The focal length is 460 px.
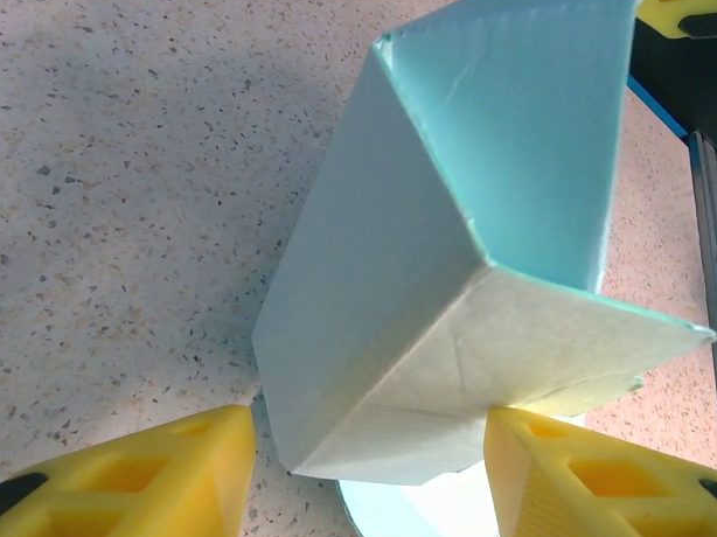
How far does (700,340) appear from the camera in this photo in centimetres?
8.2

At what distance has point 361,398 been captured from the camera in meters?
0.087

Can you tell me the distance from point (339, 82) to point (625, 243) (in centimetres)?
27.7

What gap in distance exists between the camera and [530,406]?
9.8 centimetres

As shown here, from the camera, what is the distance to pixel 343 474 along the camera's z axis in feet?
0.405

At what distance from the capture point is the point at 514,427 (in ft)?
0.258

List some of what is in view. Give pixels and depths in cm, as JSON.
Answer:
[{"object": "paper box", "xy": [388, 299], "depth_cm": 7.8}]

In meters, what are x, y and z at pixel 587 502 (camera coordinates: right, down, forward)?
(0.029, 0.030, 0.057)

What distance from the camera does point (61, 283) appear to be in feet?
0.532

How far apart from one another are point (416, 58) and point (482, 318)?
0.051m

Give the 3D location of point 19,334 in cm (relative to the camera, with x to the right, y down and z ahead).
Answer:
(-11.2, 2.2, 15.1)

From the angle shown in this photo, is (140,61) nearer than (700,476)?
No

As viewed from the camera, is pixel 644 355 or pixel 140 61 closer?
pixel 644 355

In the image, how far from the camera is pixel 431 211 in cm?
6.9

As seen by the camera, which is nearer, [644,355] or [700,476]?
[700,476]

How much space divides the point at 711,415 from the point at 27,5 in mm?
498

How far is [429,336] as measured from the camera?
70mm

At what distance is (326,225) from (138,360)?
10.5 centimetres
